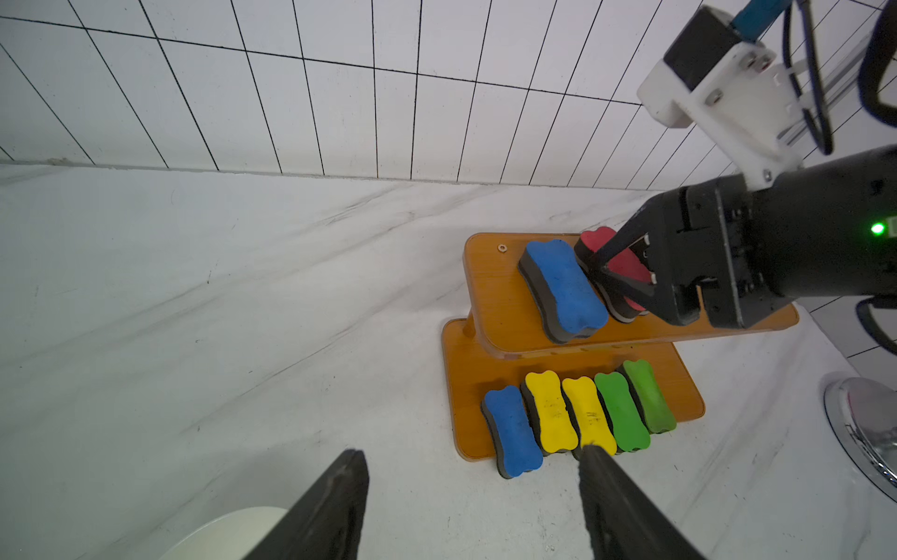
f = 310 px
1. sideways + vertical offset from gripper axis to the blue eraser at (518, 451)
Right 47 millimeters, then down 158 millimeters.
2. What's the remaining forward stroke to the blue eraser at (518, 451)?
118 millimeters.
